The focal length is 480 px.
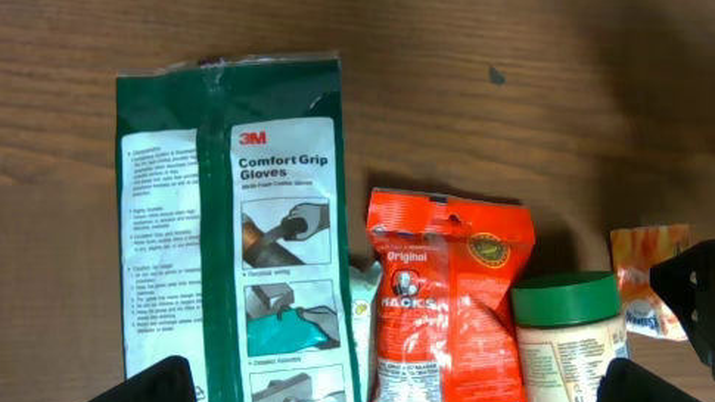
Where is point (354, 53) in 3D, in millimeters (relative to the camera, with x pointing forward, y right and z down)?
(335, -1, -102)

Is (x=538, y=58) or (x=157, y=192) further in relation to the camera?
(x=538, y=58)

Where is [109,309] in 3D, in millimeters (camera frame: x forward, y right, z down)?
(294, -147, 65)

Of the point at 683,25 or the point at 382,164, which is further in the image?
the point at 683,25

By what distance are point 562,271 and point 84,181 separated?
321mm

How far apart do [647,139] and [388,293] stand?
0.245m

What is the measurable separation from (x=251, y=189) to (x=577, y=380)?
0.218m

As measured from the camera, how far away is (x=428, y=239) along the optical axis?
0.978ft

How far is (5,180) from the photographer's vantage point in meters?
0.295

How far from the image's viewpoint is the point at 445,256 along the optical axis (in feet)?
0.954

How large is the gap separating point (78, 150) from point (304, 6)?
170mm

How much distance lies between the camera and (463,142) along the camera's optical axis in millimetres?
338

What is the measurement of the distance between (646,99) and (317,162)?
271 mm

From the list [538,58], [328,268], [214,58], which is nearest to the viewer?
[328,268]

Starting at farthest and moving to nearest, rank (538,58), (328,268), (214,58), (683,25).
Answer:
(683,25) > (538,58) > (214,58) > (328,268)

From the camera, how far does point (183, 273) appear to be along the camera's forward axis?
277 mm

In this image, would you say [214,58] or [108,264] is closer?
[108,264]

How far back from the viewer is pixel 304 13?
1.093ft

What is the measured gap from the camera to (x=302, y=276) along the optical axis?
0.269m

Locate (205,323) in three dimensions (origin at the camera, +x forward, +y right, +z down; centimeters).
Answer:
(27.0, -8.4, 6.8)

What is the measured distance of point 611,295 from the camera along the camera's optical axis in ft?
0.905

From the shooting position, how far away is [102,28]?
0.314m

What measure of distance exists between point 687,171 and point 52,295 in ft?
1.490
